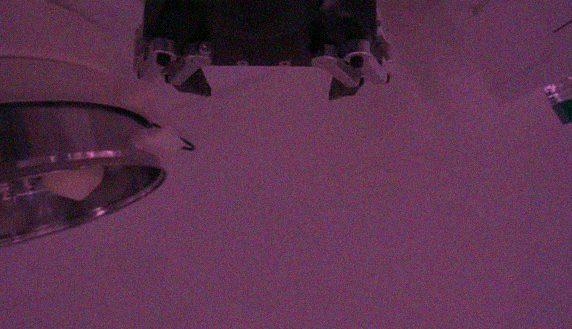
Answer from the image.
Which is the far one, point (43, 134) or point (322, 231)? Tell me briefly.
point (322, 231)
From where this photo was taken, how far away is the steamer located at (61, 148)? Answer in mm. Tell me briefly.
278 mm from the camera.
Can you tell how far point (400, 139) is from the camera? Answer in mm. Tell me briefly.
Maybe 706 mm.
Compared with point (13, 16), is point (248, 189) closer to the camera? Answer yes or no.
No
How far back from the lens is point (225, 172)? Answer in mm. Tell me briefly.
Maybe 684 mm.
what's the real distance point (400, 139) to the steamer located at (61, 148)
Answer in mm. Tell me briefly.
Approximately 651 mm.
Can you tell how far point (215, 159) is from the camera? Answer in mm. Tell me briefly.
Estimated at 689 mm.
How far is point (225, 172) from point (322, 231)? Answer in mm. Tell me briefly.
Roughly 260 mm in a straight line.
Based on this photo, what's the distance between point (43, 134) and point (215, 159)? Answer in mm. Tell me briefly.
Just about 422 mm.
